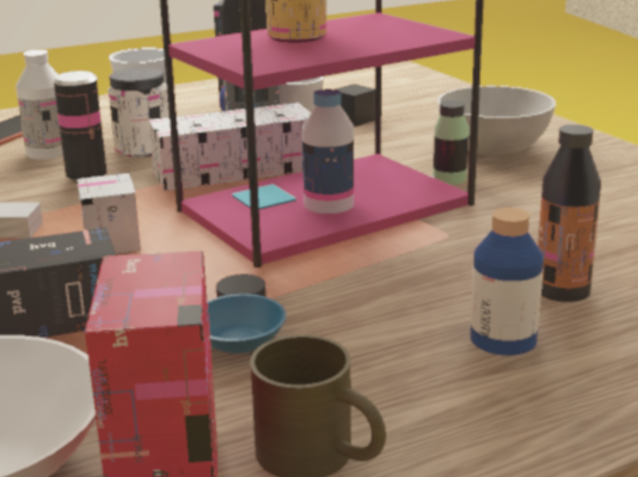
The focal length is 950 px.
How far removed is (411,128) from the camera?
1391mm

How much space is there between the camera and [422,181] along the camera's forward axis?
1.15 m

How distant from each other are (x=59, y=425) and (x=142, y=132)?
2.096ft

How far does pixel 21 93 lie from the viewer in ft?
4.15

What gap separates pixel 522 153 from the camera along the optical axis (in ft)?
4.20

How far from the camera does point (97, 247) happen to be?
85.6 cm

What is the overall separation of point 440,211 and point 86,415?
0.53 metres

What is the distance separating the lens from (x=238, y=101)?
4.266 feet

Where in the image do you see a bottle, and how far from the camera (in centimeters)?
(328, 155), 103.7 centimeters

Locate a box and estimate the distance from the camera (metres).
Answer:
(111, 209), 0.986 metres

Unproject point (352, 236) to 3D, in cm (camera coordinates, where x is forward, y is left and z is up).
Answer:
(103.1, -3.6, 0.2)

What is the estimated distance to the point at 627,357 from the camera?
31.56 inches

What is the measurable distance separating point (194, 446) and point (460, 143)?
0.67 meters

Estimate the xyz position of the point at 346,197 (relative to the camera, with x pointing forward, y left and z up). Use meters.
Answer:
(1.065, -0.031, 0.046)

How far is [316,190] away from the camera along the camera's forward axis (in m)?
1.06

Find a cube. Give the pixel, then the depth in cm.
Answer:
(359,103), 139.3 cm

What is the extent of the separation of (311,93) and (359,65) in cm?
39.8
